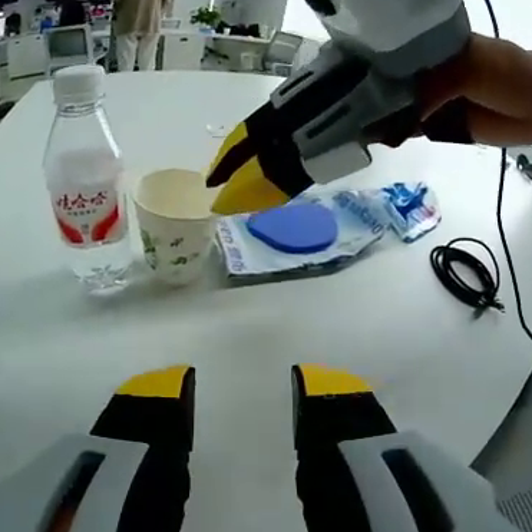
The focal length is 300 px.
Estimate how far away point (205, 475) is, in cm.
13.9
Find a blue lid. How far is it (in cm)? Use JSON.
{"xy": [297, 228], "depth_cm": 32.1}
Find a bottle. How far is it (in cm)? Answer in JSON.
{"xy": [83, 165], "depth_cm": 15.5}
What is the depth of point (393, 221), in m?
0.367
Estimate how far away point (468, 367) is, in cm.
21.7
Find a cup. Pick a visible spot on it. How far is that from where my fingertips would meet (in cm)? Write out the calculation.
Where the fingertips would meet: pixel (238, 351), depth ~ 12.4 cm
Cup: pixel (172, 200), depth ~ 24.2 cm
Forward = object depth - fingertip depth = 24.2 - 12.4 = 11.8 cm
Right of the fingertips ~ -5.6 cm
Down from the fingertips ~ -7.8 cm
Distance = sqrt(forward**2 + right**2 + down**2) = sqrt(11.8**2 + (-5.6)**2 + (-7.8)**2) = 15.2 cm
